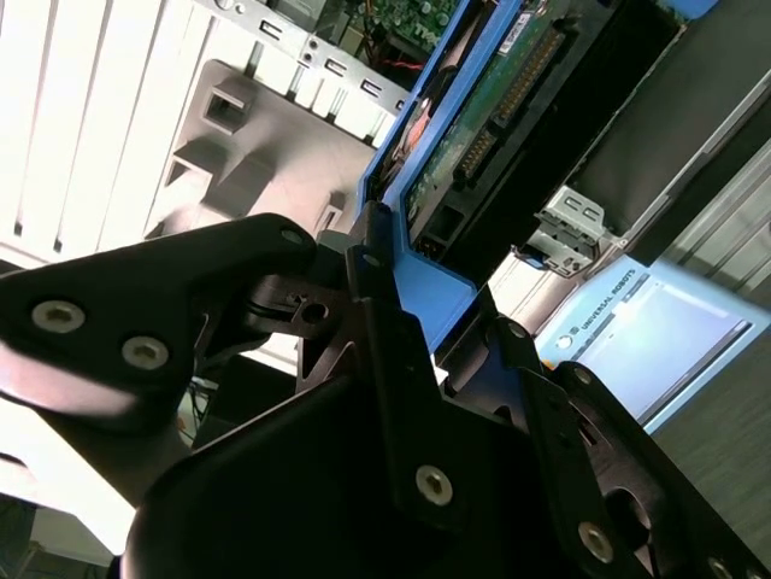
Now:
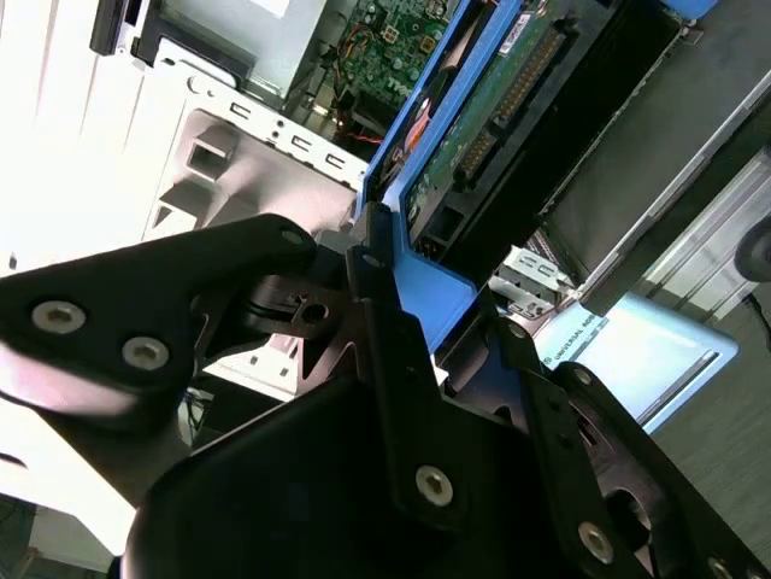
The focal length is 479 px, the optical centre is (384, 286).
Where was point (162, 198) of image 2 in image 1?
[176, 153]
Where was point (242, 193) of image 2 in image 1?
[259, 152]
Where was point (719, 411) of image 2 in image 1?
[728, 403]
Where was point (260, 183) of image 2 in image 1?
[278, 142]
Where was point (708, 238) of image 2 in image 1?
[743, 202]
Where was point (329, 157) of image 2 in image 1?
[365, 83]
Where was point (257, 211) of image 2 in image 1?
[273, 174]
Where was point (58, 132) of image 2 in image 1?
[66, 85]
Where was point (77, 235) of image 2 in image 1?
[86, 199]
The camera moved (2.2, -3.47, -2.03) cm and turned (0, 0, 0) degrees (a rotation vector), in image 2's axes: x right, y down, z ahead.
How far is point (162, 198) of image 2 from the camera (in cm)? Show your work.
Match in image 1: (176, 153)
Lens distortion: small
Corrected for the turn = (176, 153) rotated by (0, 0, 0) degrees = (176, 153)
Disparity in y = 153 - 198 = -45 px
Pixels from centre = 153 - 286 = -133 px
Depth = (focal length * move down - pixels from centre * move ahead) / disparity = (479 * (-3.47) - (-133) * (-2.03)) / (-45) = (-1662.13 - 269.99) / (-45) = -1932.12 / (-45) = 42.9 cm
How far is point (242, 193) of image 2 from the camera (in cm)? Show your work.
Match in image 1: (259, 152)
Lens distortion: small
Corrected for the turn = (259, 152) rotated by (0, 0, 0) degrees = (259, 152)
Disparity in y = 152 - 193 = -41 px
Pixels from centre = 152 - 286 = -134 px
Depth = (focal length * move down - pixels from centre * move ahead) / disparity = (479 * (-3.47) - (-134) * (-2.03)) / (-41) = (-1662.13 - 272.02) / (-41) = -1934.15 / (-41) = 47.2 cm
